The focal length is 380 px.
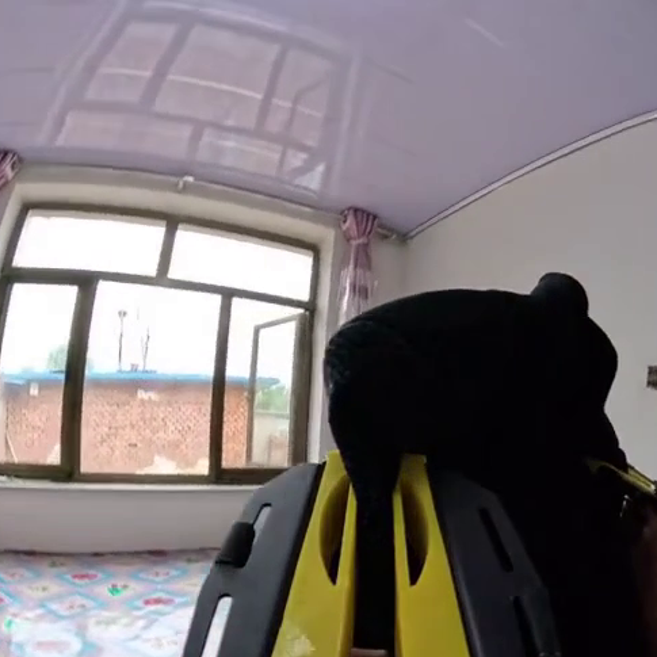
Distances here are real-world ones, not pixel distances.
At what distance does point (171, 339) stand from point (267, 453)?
3.294 feet

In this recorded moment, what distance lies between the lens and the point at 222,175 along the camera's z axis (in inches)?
97.87

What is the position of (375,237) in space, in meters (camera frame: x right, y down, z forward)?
(0.353, -0.720, 3.018)

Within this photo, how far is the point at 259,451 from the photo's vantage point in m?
2.495

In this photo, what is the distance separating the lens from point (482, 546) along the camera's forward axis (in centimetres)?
7.1

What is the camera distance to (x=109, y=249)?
243.4 cm

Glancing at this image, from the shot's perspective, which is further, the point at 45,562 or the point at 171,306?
the point at 171,306

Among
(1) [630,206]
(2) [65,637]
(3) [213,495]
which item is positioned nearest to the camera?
(2) [65,637]

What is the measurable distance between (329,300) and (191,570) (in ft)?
6.393

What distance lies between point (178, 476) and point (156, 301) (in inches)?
45.11

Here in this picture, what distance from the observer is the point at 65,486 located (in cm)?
177.0

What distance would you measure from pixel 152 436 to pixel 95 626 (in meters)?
1.376

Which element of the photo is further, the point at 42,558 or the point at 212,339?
the point at 212,339

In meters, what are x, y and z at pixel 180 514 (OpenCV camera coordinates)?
(-0.900, 1.016, 1.964)

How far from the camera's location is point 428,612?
57 millimetres

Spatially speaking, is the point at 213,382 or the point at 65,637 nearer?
the point at 65,637

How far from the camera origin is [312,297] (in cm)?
293.3

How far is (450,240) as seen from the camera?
2.607 m

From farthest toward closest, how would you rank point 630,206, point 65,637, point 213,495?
1. point 213,495
2. point 630,206
3. point 65,637

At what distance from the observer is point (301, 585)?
65 mm

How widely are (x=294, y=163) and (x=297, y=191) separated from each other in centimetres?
29.1

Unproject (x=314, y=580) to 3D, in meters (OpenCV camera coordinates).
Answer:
(-0.004, 0.051, 0.067)

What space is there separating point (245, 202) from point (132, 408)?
1538 mm
